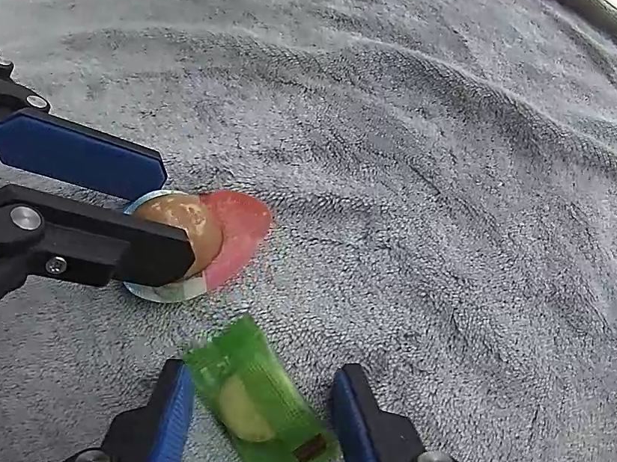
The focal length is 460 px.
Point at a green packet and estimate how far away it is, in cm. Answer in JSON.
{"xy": [281, 439], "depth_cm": 11.4}
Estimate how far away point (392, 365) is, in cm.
12.4
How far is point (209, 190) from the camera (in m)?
0.150
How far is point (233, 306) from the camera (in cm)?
13.3
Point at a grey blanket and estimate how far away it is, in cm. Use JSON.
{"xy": [514, 220], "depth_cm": 14.6}
